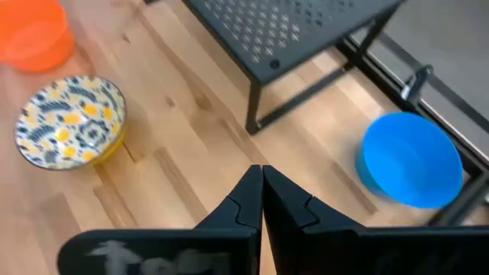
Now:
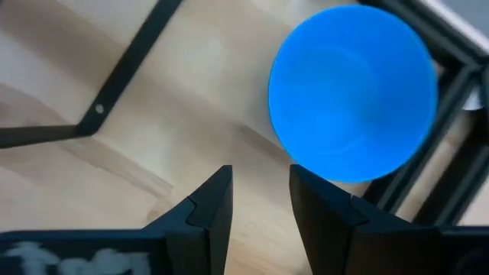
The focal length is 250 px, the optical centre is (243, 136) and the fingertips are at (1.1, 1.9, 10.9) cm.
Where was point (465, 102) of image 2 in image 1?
[484, 197]
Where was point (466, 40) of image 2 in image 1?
[479, 154]
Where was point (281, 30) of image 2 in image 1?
[367, 121]
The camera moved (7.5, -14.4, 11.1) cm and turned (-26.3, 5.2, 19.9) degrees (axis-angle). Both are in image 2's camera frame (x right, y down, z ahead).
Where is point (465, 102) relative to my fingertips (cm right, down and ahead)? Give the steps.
Match in image 1: (484, 197)
Lens distortion: small
Corrected for the turn = (484, 197) rotated by (26.3, -5.2, -19.9) degrees = (445, 0)
Parallax in y = 0 − 102 = -102 px
Pixels from centre = 0 − 136 = -136 px
Depth = (focal length × move down − pixels from centre × move ahead) ÷ parallax = (250 × (-14.4) − (-136) × 11.1) ÷ (-102) = (-3600 − (-1509.6)) ÷ (-102) = -2090.4 ÷ (-102) = 20.5 cm
Right of the camera ≈ 18.5 cm
Down from the camera ≈ -2.8 cm
Offset = (right, down, depth) − fingertips = (18.5, -2.8, 20.5) − (1.1, 1.9, 10.9) = (17.4, -4.7, 9.6) cm
Would the fingertips close on that exact spot? no
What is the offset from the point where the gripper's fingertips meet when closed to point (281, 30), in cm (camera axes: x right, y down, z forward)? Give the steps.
Match in image 1: (367, 121)
Lens distortion: small
Corrected for the turn = (367, 121) rotated by (26.3, -5.2, -19.9) degrees = (324, -48)
Parallax in y = -48 − 30 = -78 px
Pixels from centre = -48 − 136 = -184 px
Depth = (focal length × move down − pixels from centre × move ahead) ÷ parallax = (250 × (-14.4) − (-184) × 11.1) ÷ (-78) = (-3600 − (-2042.4)) ÷ (-78) = -1557.6 ÷ (-78) = 20.0 cm
Right of the camera = (x − centre x) × depth ÷ focal length = (281 − 243) × 20.0 ÷ 250 = 3.0 cm
Down from the camera = (y − centre y) × depth ÷ focal length = (30 − 136) × 20.0 ÷ 250 = -8.5 cm
Offset = (right, down, depth) − fingertips = (3.0, -8.5, 20.0) − (1.1, 1.9, 10.9) = (1.9, -10.4, 9.1) cm
Would the fingertips close on that exact spot? no
